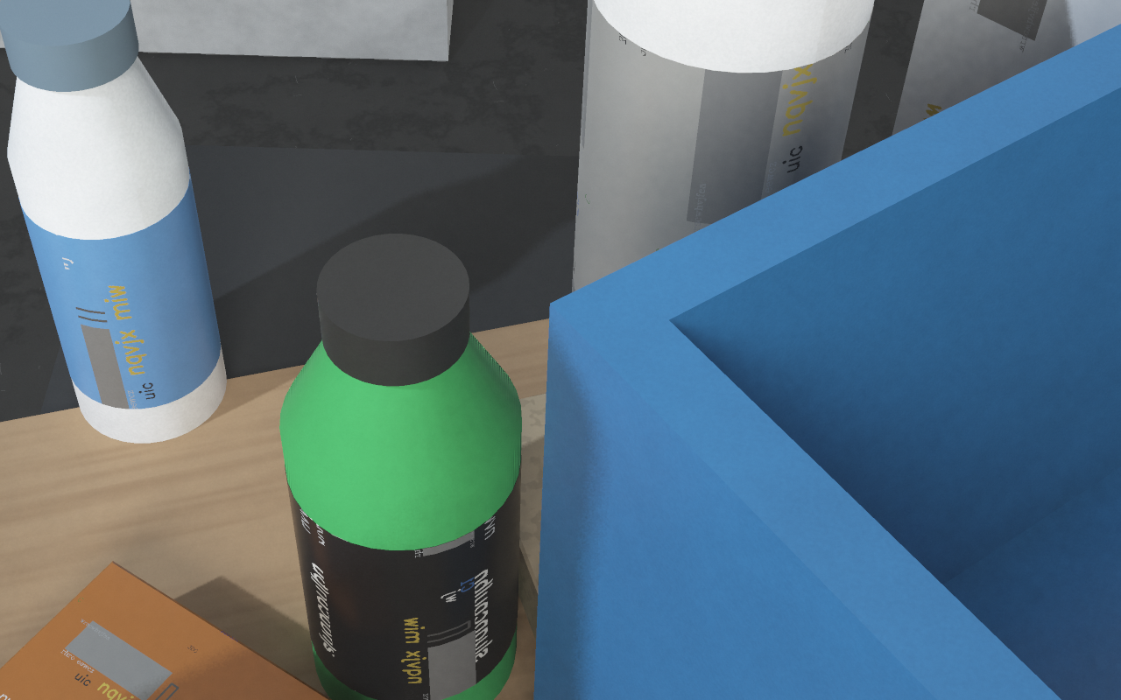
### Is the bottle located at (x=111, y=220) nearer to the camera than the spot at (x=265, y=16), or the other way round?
the bottle located at (x=111, y=220)

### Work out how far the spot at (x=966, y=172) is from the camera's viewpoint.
28.5 centimetres

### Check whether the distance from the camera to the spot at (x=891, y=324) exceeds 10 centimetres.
yes

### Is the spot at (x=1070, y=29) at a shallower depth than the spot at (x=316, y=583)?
no

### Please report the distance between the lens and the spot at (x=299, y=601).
41.8 centimetres

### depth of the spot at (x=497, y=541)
35.1 centimetres

